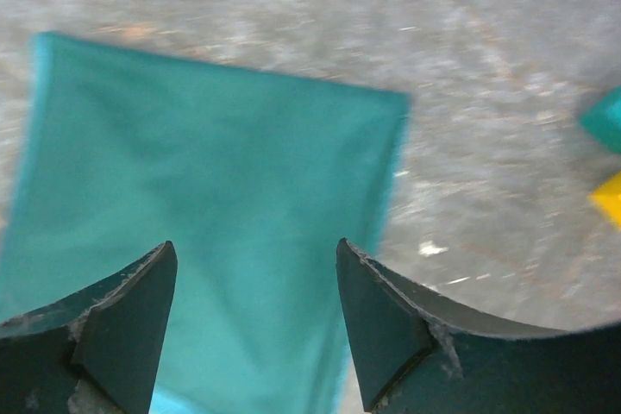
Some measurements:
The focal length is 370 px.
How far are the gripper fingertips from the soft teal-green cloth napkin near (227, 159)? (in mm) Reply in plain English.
Estimated at 100 millimetres.
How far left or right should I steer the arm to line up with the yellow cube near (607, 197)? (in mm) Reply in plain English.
175 millimetres to the right, roughly.
